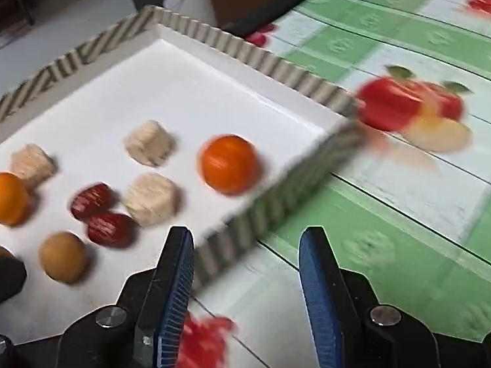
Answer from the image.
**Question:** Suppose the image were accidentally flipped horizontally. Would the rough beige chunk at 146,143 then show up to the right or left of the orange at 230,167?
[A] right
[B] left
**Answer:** [A] right

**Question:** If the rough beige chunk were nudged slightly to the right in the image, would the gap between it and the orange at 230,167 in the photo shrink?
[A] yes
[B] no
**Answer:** [A] yes

